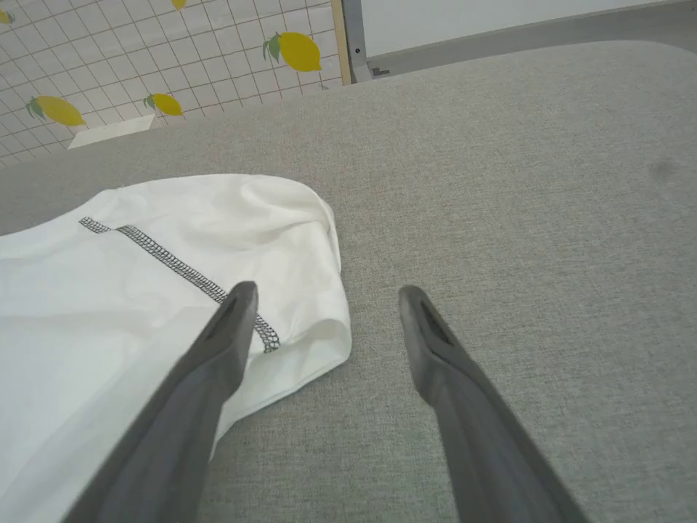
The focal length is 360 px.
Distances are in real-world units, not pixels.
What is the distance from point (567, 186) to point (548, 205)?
21 mm

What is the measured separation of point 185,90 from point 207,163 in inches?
24.75

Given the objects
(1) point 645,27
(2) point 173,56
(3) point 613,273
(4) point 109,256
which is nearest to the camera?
(3) point 613,273

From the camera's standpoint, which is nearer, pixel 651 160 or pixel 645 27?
pixel 651 160

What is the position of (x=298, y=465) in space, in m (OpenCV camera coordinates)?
(-0.022, 0.089, 0.154)

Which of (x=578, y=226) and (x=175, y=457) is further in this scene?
(x=578, y=226)

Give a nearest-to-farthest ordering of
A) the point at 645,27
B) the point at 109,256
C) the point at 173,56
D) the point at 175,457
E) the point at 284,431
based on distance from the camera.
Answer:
the point at 175,457 → the point at 284,431 → the point at 109,256 → the point at 173,56 → the point at 645,27

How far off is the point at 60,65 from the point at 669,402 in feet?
3.405

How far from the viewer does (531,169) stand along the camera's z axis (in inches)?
9.49

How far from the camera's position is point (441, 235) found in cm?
21.5

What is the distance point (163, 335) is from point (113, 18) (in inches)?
30.99

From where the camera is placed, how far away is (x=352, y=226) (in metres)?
0.225

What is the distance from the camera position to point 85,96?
75.3 cm

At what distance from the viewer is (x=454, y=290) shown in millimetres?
194

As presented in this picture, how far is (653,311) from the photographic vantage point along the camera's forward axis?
0.596 feet

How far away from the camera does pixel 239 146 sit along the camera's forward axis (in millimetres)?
299

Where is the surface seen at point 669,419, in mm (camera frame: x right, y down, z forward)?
(133, 65, 155)

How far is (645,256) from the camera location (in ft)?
0.654

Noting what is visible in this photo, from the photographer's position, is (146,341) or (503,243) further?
(503,243)

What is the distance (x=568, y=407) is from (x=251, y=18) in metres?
0.805

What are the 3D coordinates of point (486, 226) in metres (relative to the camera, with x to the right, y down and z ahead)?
(0.080, -0.020, 0.217)

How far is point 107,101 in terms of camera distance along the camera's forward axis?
2.527 feet

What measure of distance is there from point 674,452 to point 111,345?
250 mm
